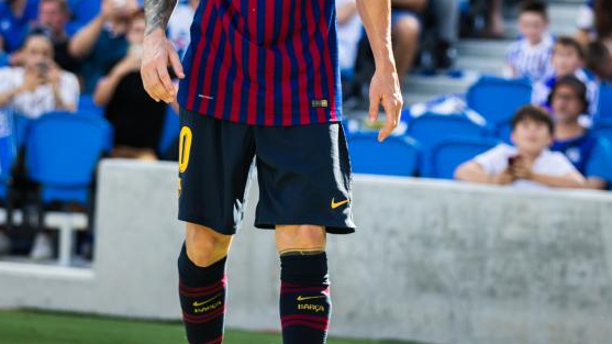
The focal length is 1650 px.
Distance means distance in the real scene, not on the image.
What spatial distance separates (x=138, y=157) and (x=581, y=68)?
10.7ft

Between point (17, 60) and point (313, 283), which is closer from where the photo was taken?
point (313, 283)

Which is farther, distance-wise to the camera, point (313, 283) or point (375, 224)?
point (375, 224)

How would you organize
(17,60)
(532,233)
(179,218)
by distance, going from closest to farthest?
(179,218) → (532,233) → (17,60)

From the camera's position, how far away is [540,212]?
9.95 meters

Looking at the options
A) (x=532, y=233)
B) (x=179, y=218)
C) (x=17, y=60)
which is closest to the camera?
(x=179, y=218)

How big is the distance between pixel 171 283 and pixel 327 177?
17.7 feet

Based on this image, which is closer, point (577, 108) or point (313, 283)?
point (313, 283)

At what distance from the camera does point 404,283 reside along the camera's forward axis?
1024cm

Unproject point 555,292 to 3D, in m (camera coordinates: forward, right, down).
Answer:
(9.93, 1.49, 0.72)

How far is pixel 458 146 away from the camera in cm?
1100

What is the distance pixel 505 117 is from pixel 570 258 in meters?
2.62

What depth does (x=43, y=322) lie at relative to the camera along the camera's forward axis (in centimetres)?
1015

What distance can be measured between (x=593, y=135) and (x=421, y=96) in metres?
3.09

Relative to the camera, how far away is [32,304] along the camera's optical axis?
36.8 feet

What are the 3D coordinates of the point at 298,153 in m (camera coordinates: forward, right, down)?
(5.53, -0.03, -0.06)

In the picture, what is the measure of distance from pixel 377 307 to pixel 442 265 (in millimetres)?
487

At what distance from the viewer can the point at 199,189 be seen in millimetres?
5612

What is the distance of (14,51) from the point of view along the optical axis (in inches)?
554

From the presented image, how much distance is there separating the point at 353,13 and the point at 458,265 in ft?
12.9

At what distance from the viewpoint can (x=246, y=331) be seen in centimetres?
1040

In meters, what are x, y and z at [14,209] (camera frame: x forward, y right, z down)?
(12.20, -2.15, 0.28)

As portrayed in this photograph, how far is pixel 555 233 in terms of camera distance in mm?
9936
